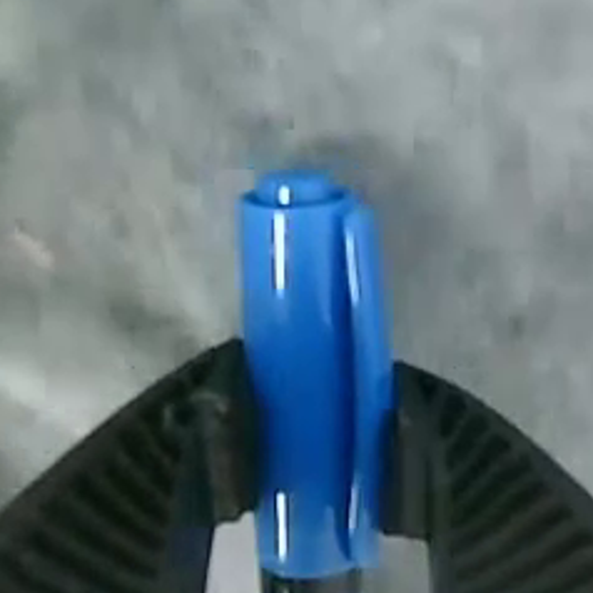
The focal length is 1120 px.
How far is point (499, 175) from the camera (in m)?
0.116
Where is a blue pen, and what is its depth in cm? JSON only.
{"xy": [315, 335], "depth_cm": 11.1}
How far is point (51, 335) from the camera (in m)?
0.124
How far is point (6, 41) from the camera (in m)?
0.111
